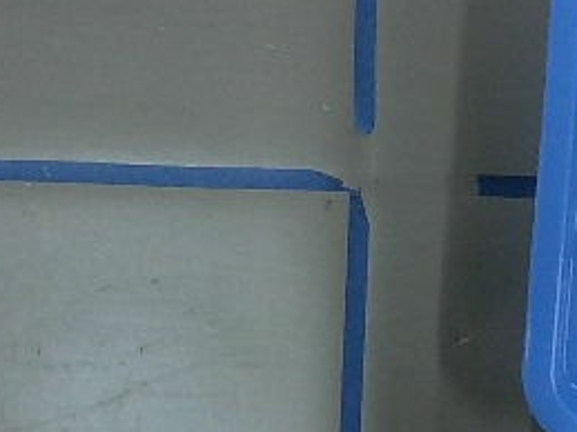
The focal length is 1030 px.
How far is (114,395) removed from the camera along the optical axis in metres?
0.498

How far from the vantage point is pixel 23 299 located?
0.499m

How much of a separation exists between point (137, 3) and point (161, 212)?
0.100m

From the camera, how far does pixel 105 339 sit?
0.498 metres

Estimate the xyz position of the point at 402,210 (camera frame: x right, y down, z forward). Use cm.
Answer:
(5.4, -0.3, 48.9)

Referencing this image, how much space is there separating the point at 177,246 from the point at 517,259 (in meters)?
0.162

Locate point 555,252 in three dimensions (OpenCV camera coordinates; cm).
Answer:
(11.9, 1.6, 45.4)

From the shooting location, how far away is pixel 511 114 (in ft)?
1.594

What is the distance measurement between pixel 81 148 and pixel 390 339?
173 millimetres

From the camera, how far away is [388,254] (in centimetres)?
49.0

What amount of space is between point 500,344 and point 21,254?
0.763 feet

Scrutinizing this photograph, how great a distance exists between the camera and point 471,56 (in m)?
0.486

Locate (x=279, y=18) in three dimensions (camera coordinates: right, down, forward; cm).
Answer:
(-0.4, -9.3, 49.0)

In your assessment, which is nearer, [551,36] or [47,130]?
[551,36]

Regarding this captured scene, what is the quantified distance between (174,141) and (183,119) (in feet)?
0.037

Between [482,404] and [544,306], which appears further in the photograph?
[482,404]

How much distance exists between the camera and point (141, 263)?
0.496 metres

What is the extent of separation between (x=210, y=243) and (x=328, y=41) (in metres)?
0.111

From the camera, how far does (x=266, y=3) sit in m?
0.490

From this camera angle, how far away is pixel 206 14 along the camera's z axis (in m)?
0.492
